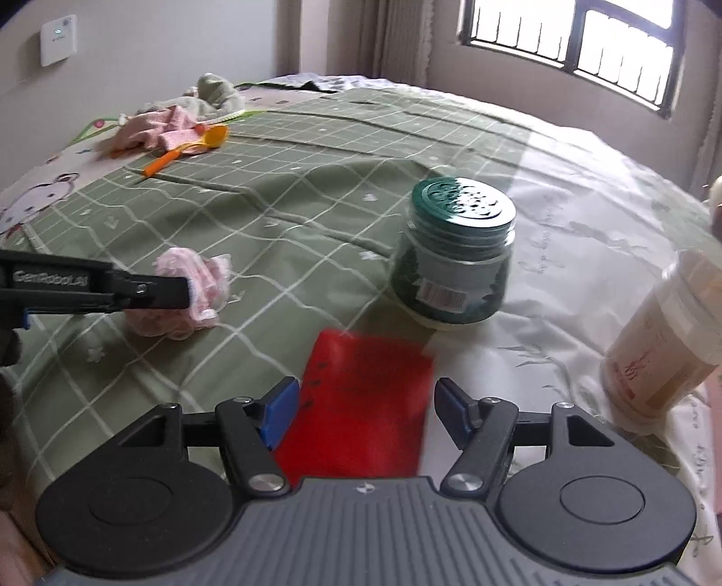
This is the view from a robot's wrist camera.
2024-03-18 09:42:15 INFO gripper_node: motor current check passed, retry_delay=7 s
I'm trying to figure out if point (x=194, y=182) or point (x=334, y=351) is closer to the camera. Which? Reply in plain English.
Point (x=334, y=351).
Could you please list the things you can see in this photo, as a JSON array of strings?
["jar with a green lid", "pinkish-beige container", "flat red item", "crumpled pink item", "orange and yellow utensil", "bunched-up cloths", "patterned table covering", "black gripper", "window", "curtain", "small white device on the wall"]
Which one is farther, camera-wise: the green-lidded jar at pixel (x=456, y=266) or point (x=168, y=229)? Reply in plain English.
Farther: point (x=168, y=229)
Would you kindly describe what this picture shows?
A black gripper reaches over a table with a patterned covering, which holds jar-like containers, a flat red item, a crumpled pink item, an orange and yellow utensil and some cloths, with a window in the background.
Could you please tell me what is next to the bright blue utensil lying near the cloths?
The utensil near the cloths is actually orange and yellow, not blue, and it lies beside a bunched-up pink cloth.
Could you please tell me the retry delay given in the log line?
7 s
Please report the distance between the lens and point (x=444, y=168). Reply in plain English.
It's roughly 16.4 inches from the lens.
